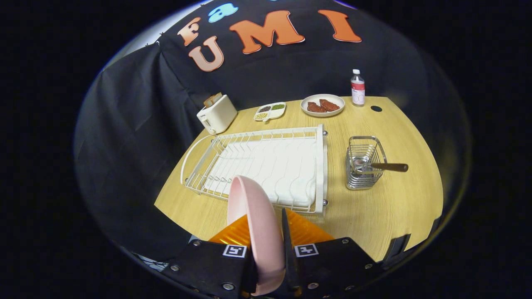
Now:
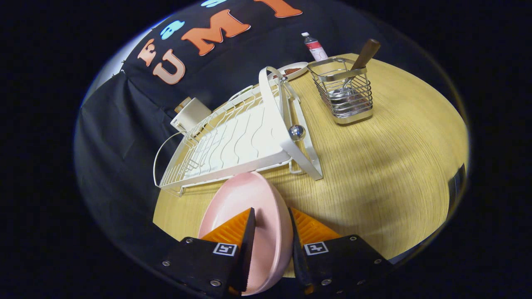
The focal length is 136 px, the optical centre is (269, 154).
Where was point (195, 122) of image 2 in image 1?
[223, 123]
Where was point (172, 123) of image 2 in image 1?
[199, 116]
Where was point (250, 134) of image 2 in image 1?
[280, 166]
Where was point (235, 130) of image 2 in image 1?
[266, 155]
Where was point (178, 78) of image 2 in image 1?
[213, 67]
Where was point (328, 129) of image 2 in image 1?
[339, 187]
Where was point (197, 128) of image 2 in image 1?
[229, 138]
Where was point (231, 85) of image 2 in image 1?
[263, 92]
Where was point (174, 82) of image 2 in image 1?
[207, 69]
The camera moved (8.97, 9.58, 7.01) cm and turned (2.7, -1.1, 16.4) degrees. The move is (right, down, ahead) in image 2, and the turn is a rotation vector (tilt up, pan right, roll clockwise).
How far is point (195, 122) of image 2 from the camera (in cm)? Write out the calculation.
In image 1: (223, 123)
Lens distortion: too large to triangulate
Depth by eye ≈ 54.1 cm
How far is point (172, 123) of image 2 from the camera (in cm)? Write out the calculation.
In image 1: (199, 116)
Lens distortion: too large to triangulate
Depth by eye ≈ 49.7 cm
